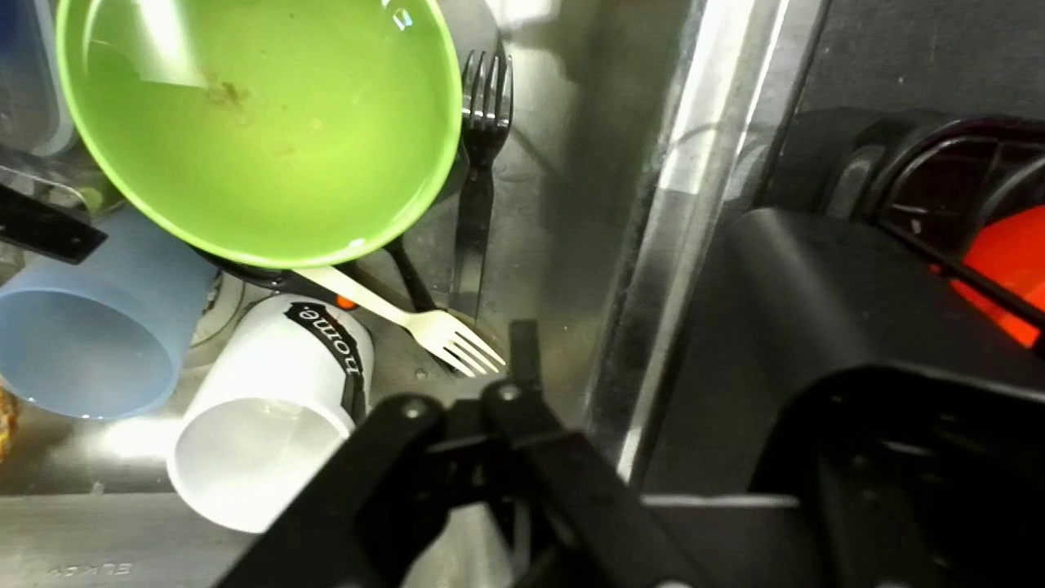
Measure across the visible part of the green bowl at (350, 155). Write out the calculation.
Physical span ≈ 14.3 cm
Opposite edges: (80, 134), (460, 134)
Span in pixels = 460 − 80 = 380 px
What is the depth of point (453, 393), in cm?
40.1
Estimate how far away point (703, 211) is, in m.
0.226
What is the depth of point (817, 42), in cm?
20.6
